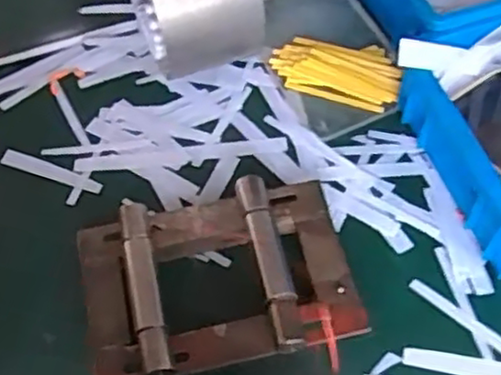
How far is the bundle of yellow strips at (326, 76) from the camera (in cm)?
64.8
